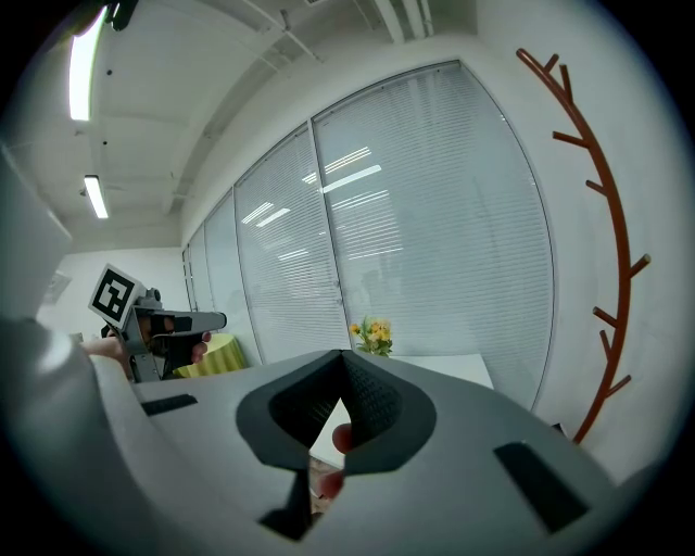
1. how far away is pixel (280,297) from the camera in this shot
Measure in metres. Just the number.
1.208
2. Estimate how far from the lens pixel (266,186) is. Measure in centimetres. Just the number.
118.8
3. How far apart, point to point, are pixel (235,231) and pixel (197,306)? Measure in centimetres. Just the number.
230.2
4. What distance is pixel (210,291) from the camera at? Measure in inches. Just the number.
78.7
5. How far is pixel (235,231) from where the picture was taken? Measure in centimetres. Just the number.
146.4
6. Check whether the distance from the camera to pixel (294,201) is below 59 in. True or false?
True.
